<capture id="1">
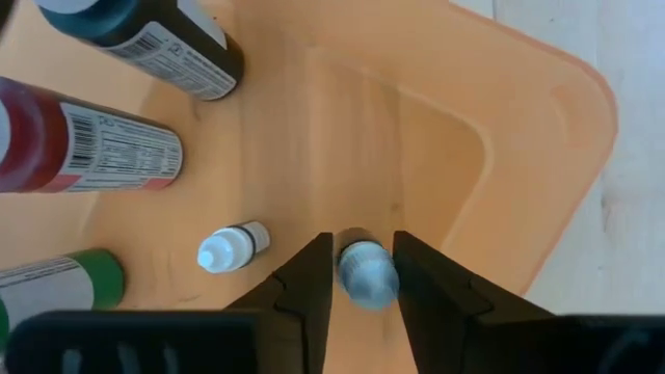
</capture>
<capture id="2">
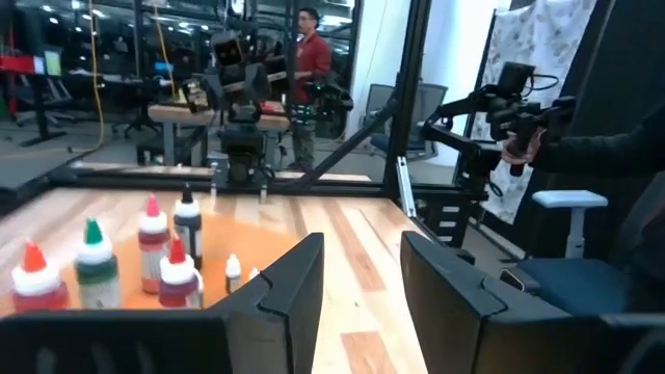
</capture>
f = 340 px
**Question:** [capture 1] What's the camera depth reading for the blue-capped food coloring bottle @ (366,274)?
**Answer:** About 9 cm

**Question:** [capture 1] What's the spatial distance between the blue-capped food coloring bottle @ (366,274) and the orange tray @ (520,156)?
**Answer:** About 10 cm

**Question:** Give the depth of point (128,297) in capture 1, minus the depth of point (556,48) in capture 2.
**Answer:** -210 cm

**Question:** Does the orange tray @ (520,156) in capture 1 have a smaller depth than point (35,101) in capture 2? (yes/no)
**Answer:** Yes

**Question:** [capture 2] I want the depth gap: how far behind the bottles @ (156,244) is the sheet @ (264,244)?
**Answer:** About 8 cm

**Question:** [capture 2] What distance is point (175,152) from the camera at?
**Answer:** About 210 cm

